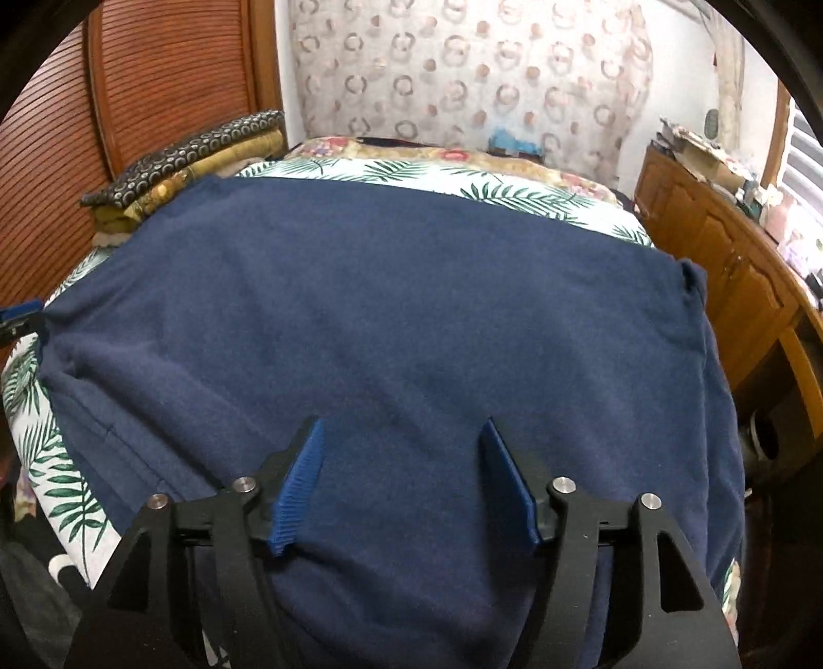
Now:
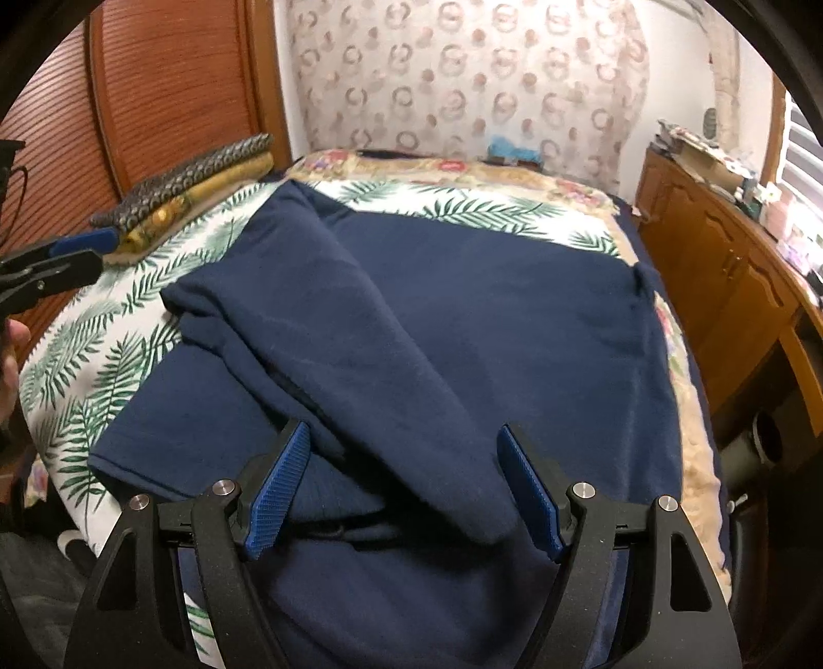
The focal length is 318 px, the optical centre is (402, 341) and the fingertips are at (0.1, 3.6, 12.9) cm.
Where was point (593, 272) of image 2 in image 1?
[647, 266]
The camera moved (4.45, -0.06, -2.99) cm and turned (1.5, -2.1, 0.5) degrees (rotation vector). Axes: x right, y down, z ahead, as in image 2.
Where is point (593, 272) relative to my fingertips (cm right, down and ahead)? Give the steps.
In image 1: (647, 266)
Lens distortion: too large to triangulate
Estimated depth ≈ 20.5 cm
Right of the camera ≈ 14.5 cm
Down from the camera ≈ -5.2 cm
Offset = (right, down, depth) - fingertips = (14.5, -5.2, 20.5) - (0.1, 3.6, 12.9) = (14.4, -8.8, 7.6) cm
If I closed now, would that point be between the fingertips? no
